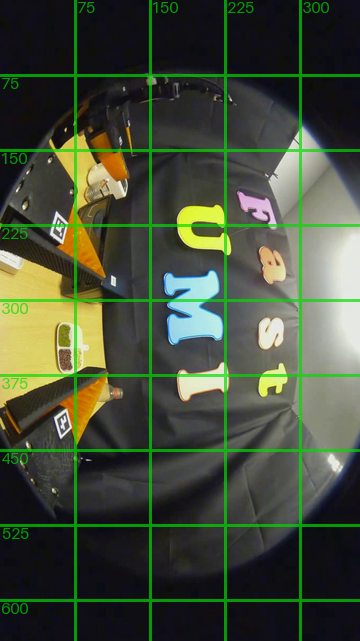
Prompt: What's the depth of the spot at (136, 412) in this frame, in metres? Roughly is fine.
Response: Around 0.70 meters

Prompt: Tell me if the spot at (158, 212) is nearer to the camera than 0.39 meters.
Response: No

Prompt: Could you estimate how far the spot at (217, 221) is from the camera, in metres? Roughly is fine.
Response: Around 0.78 meters

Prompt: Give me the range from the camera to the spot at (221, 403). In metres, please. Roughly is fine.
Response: Around 0.76 meters

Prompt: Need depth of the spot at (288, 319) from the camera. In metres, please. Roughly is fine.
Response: Around 0.82 meters

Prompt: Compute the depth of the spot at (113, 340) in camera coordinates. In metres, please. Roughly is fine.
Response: Around 0.72 meters

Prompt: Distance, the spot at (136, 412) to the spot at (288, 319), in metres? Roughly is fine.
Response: Around 1.07 meters

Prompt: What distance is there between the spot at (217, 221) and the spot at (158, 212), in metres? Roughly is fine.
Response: Around 0.36 meters

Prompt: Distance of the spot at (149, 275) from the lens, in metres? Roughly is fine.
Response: Around 0.75 meters

